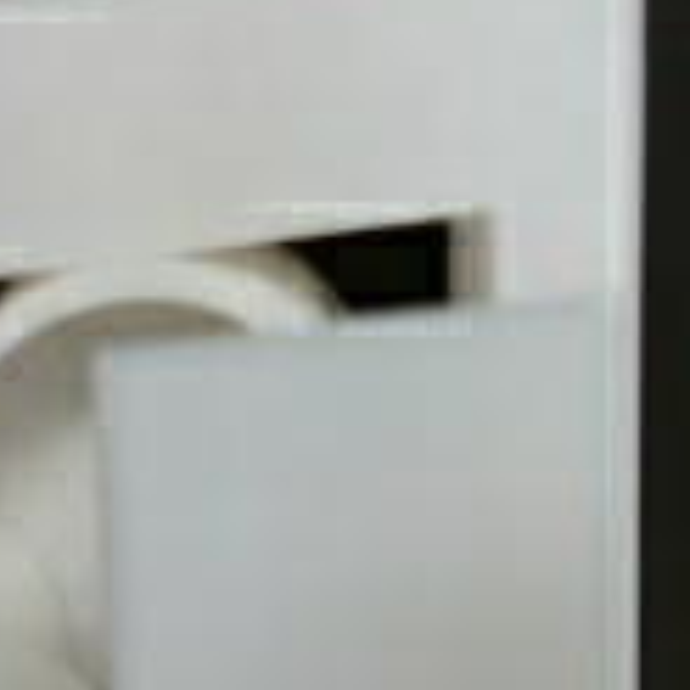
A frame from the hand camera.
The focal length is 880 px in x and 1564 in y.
Measured from the camera, the closer of the spot at [687, 586] and the spot at [625, 670] is the spot at [625, 670].
Looking through the camera, the spot at [490, 328] is about 4.1 in away.
From where the picture was taken, the spot at [260, 199] is about 4.7 in away.
The range from the camera to the spot at [401, 92] is 4.7 in.
Relative to the camera, the spot at [619, 42] sits at a depth of 4.8 in.
The z-distance from the camera to the spot at [232, 86] is 4.6 in.
